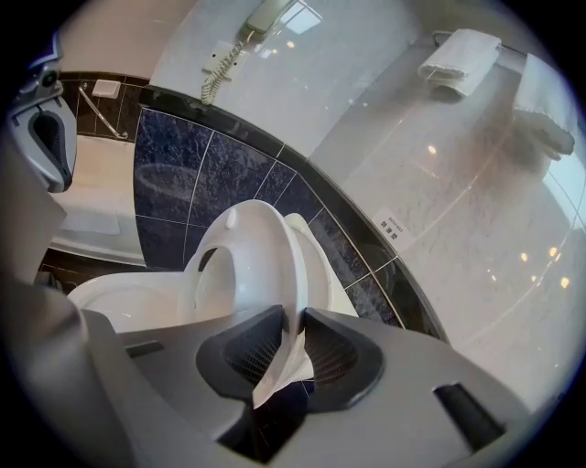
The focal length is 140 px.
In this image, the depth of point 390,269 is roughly 251 millimeters.
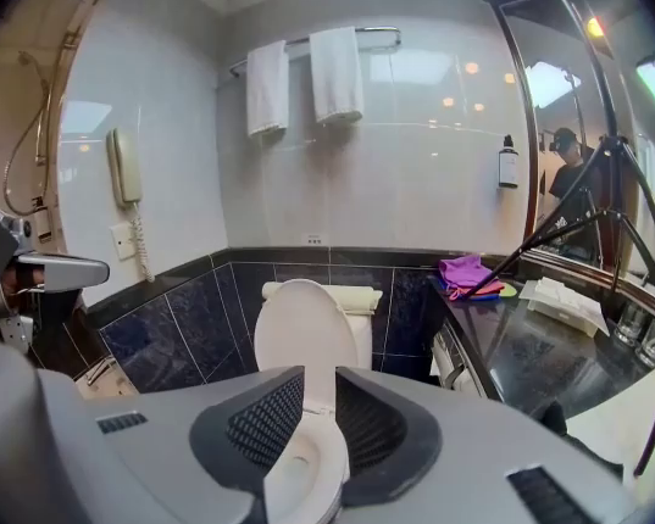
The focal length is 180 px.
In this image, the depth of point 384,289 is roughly 649 millimeters.
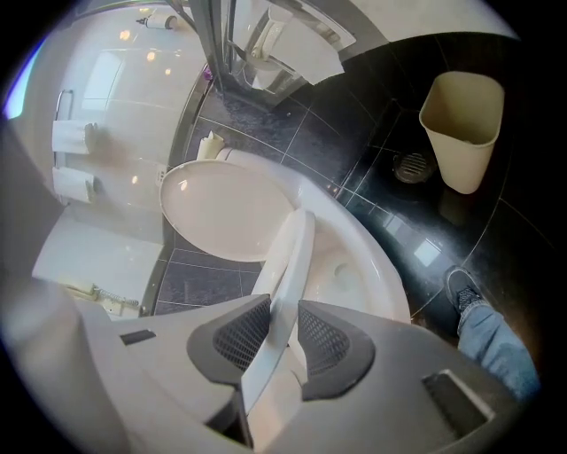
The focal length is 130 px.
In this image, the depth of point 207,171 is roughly 334 millimeters.
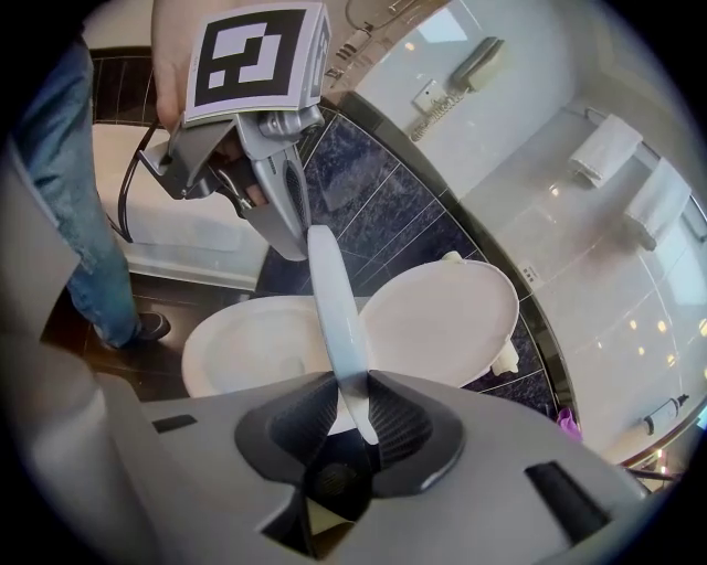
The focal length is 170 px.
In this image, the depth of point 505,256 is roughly 447 millimeters.
